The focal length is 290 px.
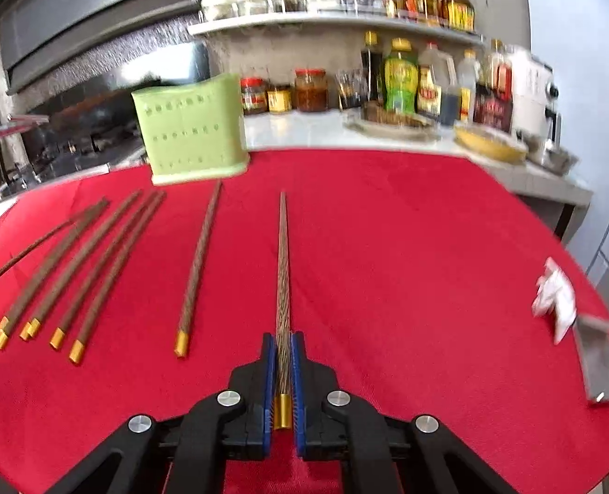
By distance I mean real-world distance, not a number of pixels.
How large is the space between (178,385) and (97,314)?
9.6 centimetres

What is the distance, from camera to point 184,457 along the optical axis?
47mm

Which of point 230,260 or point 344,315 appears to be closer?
point 344,315

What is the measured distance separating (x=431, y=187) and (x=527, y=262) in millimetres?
154

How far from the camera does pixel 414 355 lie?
0.489 ft

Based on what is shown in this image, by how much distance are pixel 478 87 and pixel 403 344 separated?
75.6cm

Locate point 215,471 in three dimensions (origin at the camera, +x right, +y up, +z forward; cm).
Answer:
(-1.9, -5.0, 4.7)

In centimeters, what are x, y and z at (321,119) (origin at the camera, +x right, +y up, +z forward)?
(4.7, 32.0, 66.9)

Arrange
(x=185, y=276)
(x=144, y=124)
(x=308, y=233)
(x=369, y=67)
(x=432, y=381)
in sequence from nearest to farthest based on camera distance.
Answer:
1. (x=432, y=381)
2. (x=185, y=276)
3. (x=308, y=233)
4. (x=144, y=124)
5. (x=369, y=67)

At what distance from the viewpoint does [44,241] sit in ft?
0.85

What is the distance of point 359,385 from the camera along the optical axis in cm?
13.6

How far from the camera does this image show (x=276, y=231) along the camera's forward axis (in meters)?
0.25

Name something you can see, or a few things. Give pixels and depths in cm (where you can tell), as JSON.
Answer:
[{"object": "yellow dish", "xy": [489, 141], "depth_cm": 45.1}, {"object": "white tag", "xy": [560, 296]}]

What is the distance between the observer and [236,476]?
9.6cm

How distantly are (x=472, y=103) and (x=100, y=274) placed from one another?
2.953 feet

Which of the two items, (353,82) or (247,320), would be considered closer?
(247,320)

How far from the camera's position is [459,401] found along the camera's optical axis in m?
0.12

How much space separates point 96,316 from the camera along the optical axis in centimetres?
16.6
